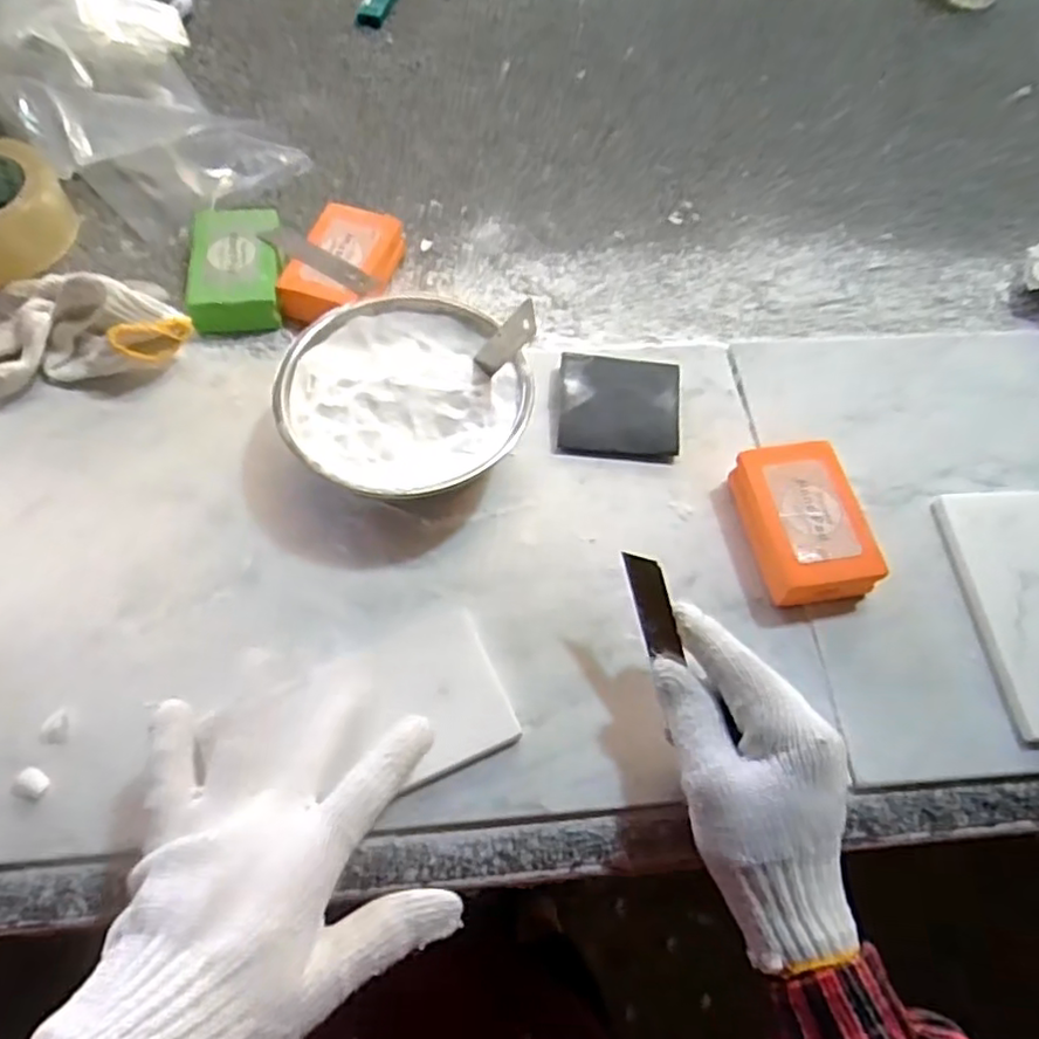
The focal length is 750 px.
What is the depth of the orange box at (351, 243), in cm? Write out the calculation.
Edges: (285, 264), (401, 263)
Real span: about 8.4 cm
Span in pixels = sqrt((401 - 285)^2 + (264 - 263)^2) = 116 px
Depth = focal length * real span / span in pixels = 750 * 8.4 / 116 = 54.3 cm
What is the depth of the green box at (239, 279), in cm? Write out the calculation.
Edges: (232, 209), (232, 335)
Real span: about 9.0 cm
Span in pixels = 335 - 209 = 126 px
Depth = focal length * real span / span in pixels = 750 * 9.0 / 126 = 53.6 cm
